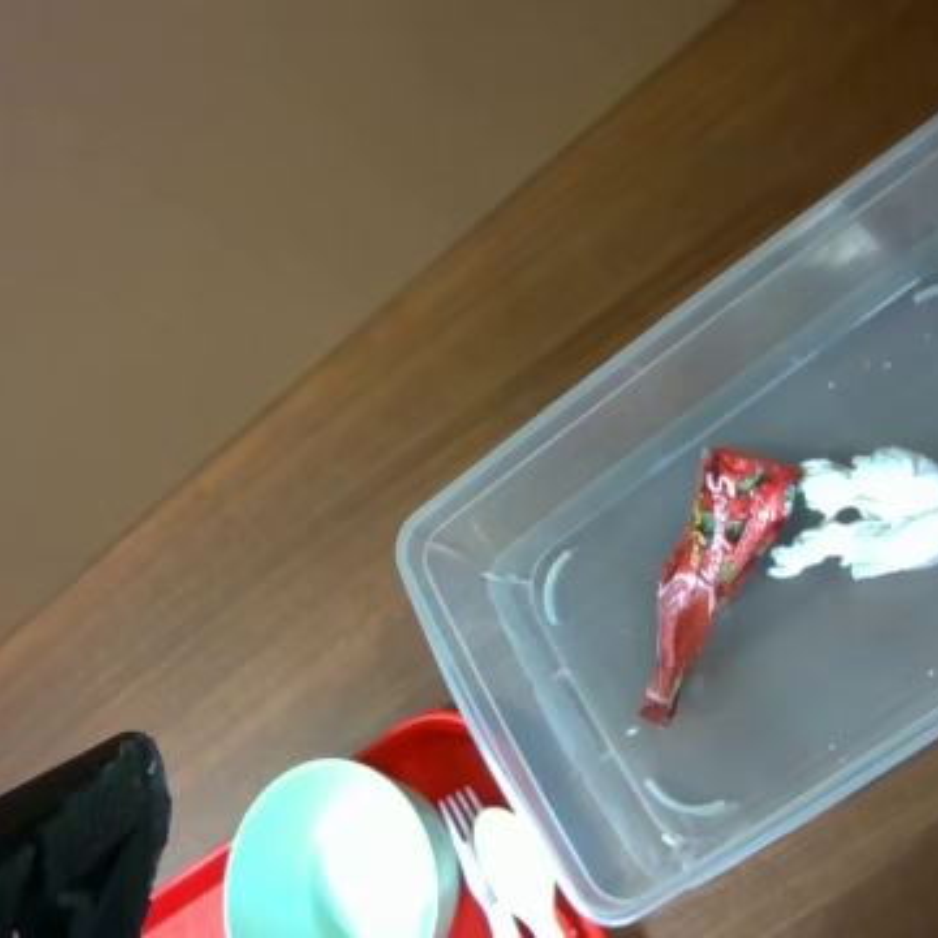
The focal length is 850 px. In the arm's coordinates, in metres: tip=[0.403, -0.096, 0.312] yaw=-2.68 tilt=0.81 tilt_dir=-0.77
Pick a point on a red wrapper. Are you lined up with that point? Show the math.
Red wrapper: pixel (743, 498)
Going straight down, the gripper lands at: (807, 757)
Error right in the picture: about -0.018 m
Error up in the picture: about 0.116 m
Picture right, in the arm's axes = (cos(yaw), sin(yaw)) = (cos(-2.68), sin(-2.68)) = (-0.895, -0.445)
Picture up, in the arm's axes = (-sin(yaw), cos(yaw)) = (0.445, -0.895)
Move = error right * picture right + error up * picture up = -0.018 * (-0.895, -0.445) + 0.116 * (0.445, -0.895) = (0.068, -0.096) m
New position = tip + move = (0.403, -0.096) + (0.068, -0.096) = (0.471, -0.192) m
Length of the move = sqrt(0.068^2 + (-0.096)^2) = 0.118 m
Lined up (within 0.02 m)? 0.118 >= 0.02, so no
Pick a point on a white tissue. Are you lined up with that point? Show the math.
White tissue: pixel (918, 530)
Going straight down, the gripper lands at: (807, 757)
Error right in the picture: about 0.056 m
Error up in the picture: about 0.093 m
Picture right, in the arm's axes = (cos(yaw), sin(yaw)) = (cos(-2.68), sin(-2.68)) = (-0.895, -0.445)
Picture up, in the arm's axes = (-sin(yaw), cos(yaw)) = (0.445, -0.895)
Move = error right * picture right + error up * picture up = 0.056 * (-0.895, -0.445) + 0.093 * (0.445, -0.895) = (-0.009, -0.108) m
New position = tip + move = (0.403, -0.096) + (-0.009, -0.108) = (0.394, -0.204) m
Length of the move = sqrt((-0.009)^2 + (-0.108)^2) = 0.108 m
Lined up (within 0.02 m)? 0.108 >= 0.02, so no
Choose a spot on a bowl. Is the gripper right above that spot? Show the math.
Bowl: pixel (345, 861)
Going straight down, the gripper lands at: (807, 757)
Error right in the picture: about -0.235 m
Error up in the picture: about -0.052 m
Picture right, in the arm's axes = (cos(yaw), sin(yaw)) = (cos(-2.68), sin(-2.68)) = (-0.895, -0.445)
Picture up, in the arm's axes = (-sin(yaw), cos(yaw)) = (0.445, -0.895)
Move = error right * picture right + error up * picture up = -0.235 * (-0.895, -0.445) + (-0.052) * (0.445, -0.895) = (0.187, 0.151) m
New position = tip + move = (0.403, -0.096) + (0.187, 0.151) = (0.590, 0.055) m
Length of the move = sqrt(0.187^2 + 0.151^2) = 0.240 m
Lined up (within 0.02 m)? 0.240 >= 0.02, so no
